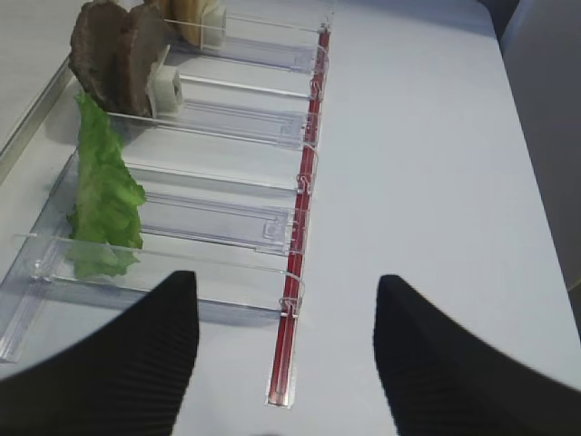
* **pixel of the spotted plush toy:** Not in the image
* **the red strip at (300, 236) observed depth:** 13.0 inches
